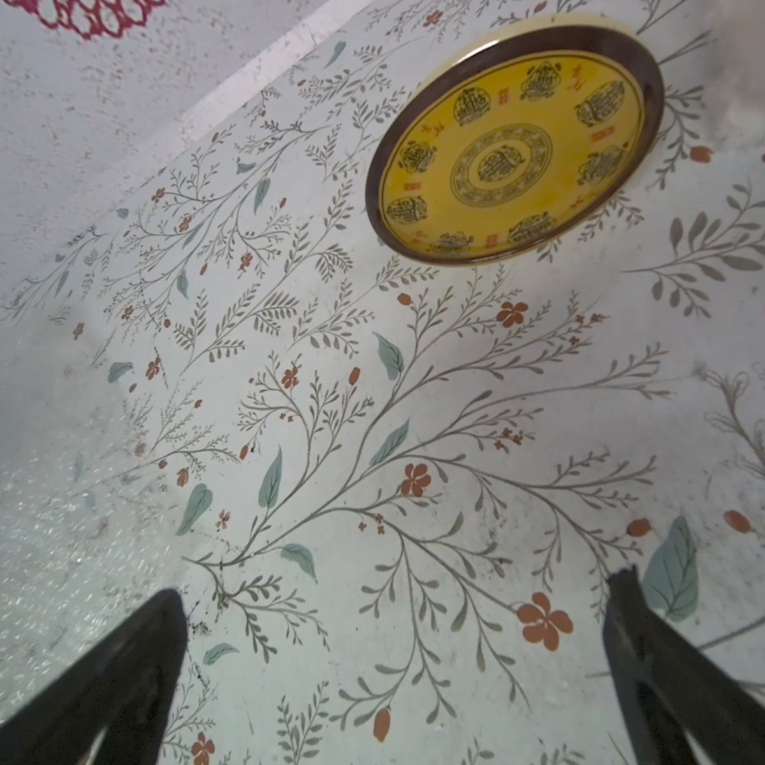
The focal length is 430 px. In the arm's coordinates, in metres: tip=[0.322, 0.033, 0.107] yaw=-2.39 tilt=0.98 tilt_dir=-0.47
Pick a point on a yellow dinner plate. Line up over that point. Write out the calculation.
Yellow dinner plate: pixel (510, 142)
Where the gripper would land: (508, 606)
Offset right in the picture ~ 0.030 m
Offset up in the picture ~ 0.195 m
Picture right, in the arm's axes = (cos(yaw), sin(yaw)) = (cos(-2.39), sin(-2.39)) = (-0.731, -0.683)
Picture up, in the arm's axes = (-sin(yaw), cos(yaw)) = (0.683, -0.731)
Move = offset right * picture right + offset up * picture up = 0.030 * (-0.731, -0.683) + 0.195 * (0.683, -0.731) = (0.111, -0.163) m
Target = tip + move = (0.322, 0.033) + (0.111, -0.163) = (0.433, -0.130) m
Length of the move = sqrt(0.111**2 + (-0.163)**2) = 0.197 m
Lined up to begin with (within 0.02 m)? 0.197 >= 0.02, so no
